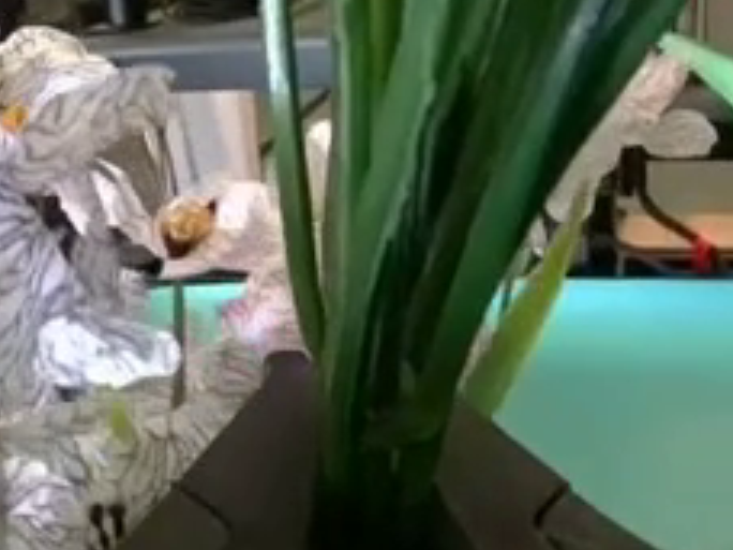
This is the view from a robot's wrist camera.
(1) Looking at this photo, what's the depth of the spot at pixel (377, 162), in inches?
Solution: The camera is 3.0 inches from the spot at pixel (377, 162).
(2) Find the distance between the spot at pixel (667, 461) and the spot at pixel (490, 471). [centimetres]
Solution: Approximately 51.0 centimetres.
